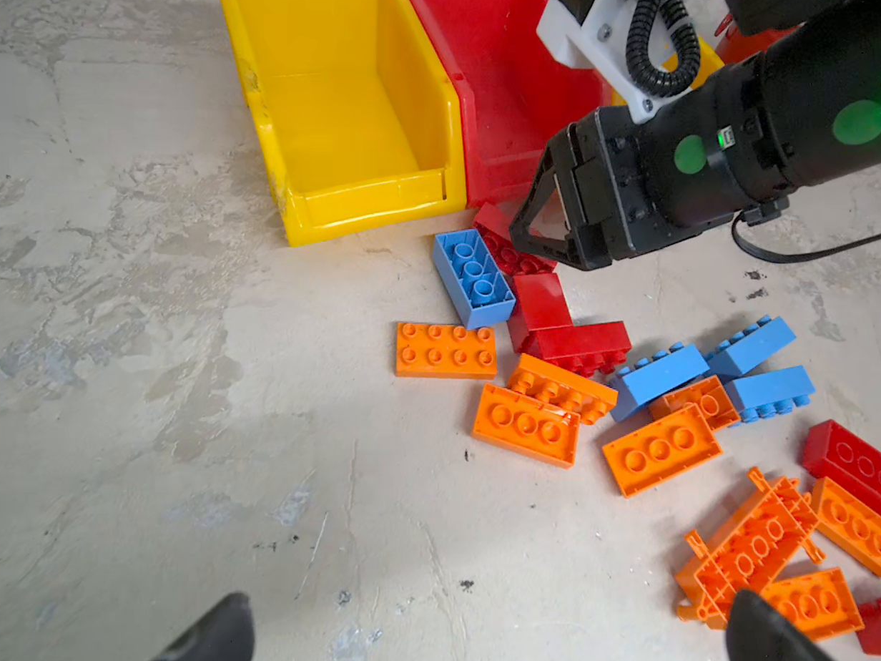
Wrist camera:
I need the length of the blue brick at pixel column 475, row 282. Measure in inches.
2.8 inches
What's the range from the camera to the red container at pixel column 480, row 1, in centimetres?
40.1 centimetres
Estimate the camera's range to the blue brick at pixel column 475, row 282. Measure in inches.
12.5 inches
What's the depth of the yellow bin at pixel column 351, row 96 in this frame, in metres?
0.390 metres
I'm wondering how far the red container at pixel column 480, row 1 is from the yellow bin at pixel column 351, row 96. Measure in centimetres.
13.1 centimetres
